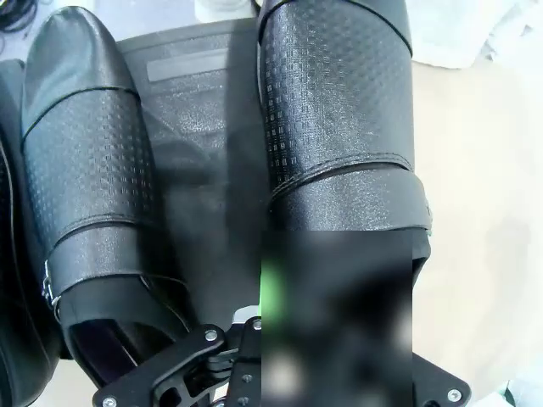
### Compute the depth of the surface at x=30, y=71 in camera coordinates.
5.4 inches

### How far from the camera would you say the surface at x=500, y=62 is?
15.0 inches

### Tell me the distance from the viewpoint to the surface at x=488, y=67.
14.7 inches

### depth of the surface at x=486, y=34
13.5 inches

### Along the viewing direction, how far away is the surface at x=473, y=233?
14.2 inches

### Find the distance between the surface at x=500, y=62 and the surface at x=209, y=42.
19.8 inches

